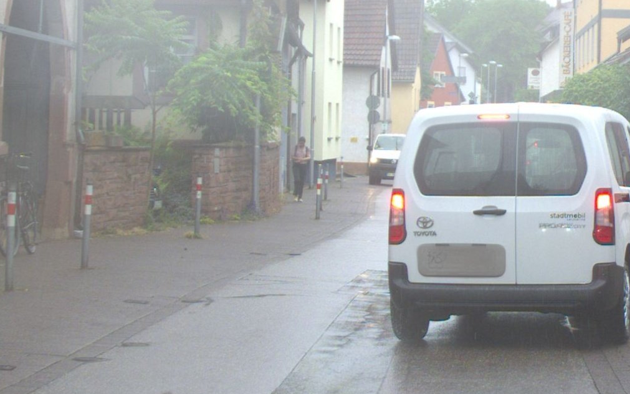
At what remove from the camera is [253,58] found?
32829 millimetres

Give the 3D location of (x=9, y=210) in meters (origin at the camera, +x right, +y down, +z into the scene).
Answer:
(-3.17, 0.13, 22.41)

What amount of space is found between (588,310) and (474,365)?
91 cm

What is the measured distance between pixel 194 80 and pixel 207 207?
4.08m

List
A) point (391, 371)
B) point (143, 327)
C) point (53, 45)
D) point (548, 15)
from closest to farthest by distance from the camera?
point (548, 15)
point (391, 371)
point (143, 327)
point (53, 45)

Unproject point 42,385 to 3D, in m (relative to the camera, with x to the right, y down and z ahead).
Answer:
(-1.63, 1.12, 12.88)

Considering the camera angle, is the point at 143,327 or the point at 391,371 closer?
the point at 391,371

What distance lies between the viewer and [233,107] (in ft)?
123

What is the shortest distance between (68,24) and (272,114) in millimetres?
8957

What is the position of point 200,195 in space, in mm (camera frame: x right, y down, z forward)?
(-1958, -26, 36909)

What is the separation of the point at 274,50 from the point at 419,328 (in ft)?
75.9

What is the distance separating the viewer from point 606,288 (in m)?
15.2

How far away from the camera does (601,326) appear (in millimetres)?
15508

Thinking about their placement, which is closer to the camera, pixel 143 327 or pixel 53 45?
pixel 143 327

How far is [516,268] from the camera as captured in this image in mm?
15314

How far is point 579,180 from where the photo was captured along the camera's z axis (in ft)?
49.7

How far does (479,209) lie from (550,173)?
57 centimetres

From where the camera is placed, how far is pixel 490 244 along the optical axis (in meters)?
15.4

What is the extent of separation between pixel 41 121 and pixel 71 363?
15.7 m

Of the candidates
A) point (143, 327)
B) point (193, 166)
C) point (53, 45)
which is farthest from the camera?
point (193, 166)

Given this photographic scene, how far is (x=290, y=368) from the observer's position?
14.4 m

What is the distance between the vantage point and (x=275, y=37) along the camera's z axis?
38.3m

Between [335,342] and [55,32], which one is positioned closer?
[335,342]
